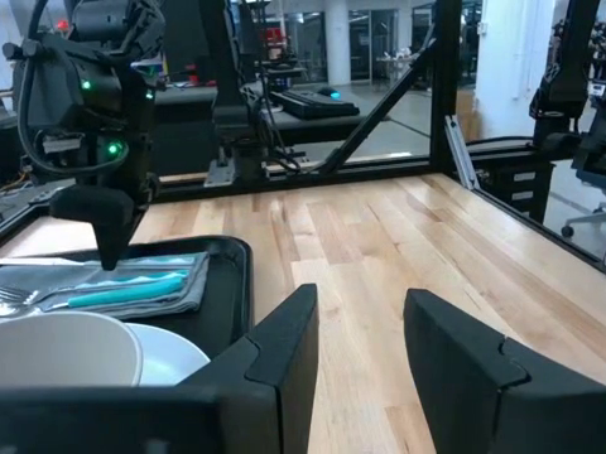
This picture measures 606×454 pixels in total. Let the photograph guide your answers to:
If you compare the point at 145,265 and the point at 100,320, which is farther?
the point at 145,265

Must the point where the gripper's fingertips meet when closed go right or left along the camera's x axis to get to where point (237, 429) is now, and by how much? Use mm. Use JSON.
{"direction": "left", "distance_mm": 22}

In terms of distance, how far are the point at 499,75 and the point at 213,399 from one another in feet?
13.661

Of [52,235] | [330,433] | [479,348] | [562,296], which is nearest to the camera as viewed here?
[479,348]

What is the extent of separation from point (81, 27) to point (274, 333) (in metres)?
0.424

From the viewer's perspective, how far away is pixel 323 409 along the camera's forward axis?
11.35 inches

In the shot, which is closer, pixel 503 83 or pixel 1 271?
pixel 1 271

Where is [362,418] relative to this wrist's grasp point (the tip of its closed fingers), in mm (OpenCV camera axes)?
(26, 112, 170)

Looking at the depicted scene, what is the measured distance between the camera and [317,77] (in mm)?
4258

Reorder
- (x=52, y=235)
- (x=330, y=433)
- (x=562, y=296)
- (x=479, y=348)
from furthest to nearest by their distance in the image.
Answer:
(x=52, y=235) > (x=562, y=296) > (x=330, y=433) > (x=479, y=348)

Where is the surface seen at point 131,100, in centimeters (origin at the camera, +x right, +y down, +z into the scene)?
(-16.4, -12.2, 40.2)

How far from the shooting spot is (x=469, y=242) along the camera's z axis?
50.5 cm

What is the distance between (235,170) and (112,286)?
0.348 m

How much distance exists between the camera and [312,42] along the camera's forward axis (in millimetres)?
4147

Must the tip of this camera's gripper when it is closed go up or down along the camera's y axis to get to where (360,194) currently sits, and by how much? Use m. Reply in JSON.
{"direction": "up", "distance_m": 0.075}

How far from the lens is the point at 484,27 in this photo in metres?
3.546

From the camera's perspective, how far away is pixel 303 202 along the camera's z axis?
2.218 feet

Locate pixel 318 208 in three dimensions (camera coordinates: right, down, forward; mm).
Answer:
(26, -29, 643)

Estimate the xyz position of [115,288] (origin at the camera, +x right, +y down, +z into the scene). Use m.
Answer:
(-0.197, 0.065, 0.440)

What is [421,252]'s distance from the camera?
0.489m

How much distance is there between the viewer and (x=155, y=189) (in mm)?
510

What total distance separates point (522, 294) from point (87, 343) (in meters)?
0.382

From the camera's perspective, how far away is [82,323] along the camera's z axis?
295 millimetres

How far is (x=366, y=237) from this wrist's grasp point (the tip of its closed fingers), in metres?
0.438

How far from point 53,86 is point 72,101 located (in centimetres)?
2.1

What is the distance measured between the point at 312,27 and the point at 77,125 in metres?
4.231

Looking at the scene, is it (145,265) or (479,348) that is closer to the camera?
(479,348)
